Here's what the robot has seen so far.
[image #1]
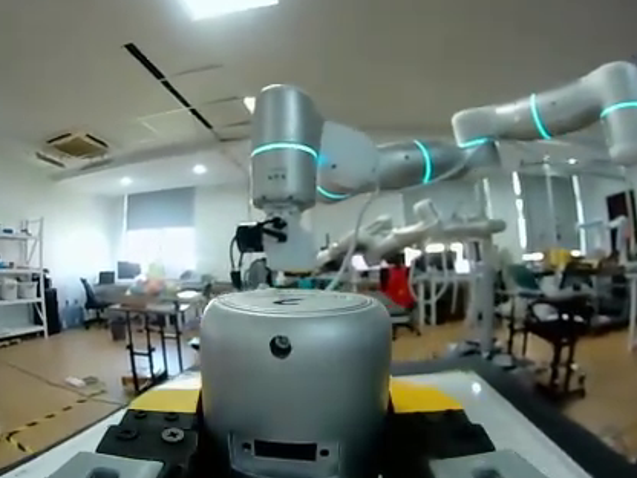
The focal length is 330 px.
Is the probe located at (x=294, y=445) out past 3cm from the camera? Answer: yes
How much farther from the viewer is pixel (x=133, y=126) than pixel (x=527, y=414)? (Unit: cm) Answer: Roughly 279cm.
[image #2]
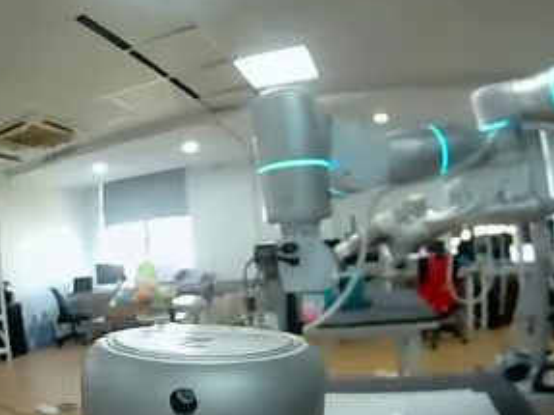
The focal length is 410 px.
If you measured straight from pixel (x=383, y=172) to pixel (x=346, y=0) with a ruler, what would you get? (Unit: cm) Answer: Best guess: 234cm.
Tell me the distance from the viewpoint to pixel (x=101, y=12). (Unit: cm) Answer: The depth is 222cm.
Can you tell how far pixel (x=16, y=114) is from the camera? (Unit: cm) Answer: Roughly 332cm.
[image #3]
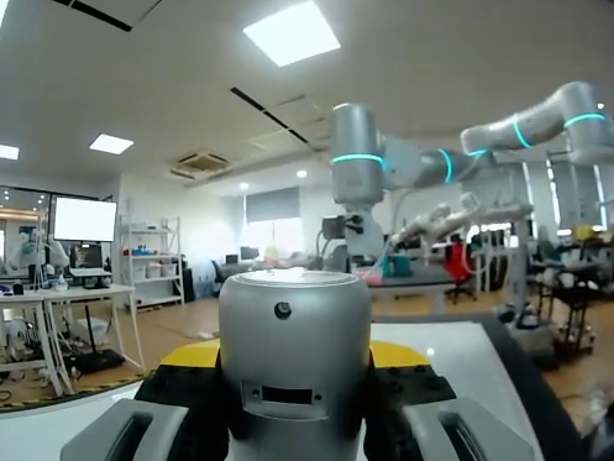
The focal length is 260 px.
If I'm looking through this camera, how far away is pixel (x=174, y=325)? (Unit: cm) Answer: Pixel (x=174, y=325) sits about 313cm away.
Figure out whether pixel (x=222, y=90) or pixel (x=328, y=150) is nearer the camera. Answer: Pixel (x=222, y=90) sits closer.
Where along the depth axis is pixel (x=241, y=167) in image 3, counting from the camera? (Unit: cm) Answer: It's about 478cm away.
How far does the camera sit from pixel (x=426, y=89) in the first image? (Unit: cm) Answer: Somewhere near 286cm.
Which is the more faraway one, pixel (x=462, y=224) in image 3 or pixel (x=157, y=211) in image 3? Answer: I'd go with pixel (x=157, y=211) in image 3.
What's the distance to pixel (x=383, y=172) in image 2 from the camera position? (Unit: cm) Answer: It's about 61cm away.
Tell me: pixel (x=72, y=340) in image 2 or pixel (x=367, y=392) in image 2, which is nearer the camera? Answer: That would be pixel (x=367, y=392) in image 2.
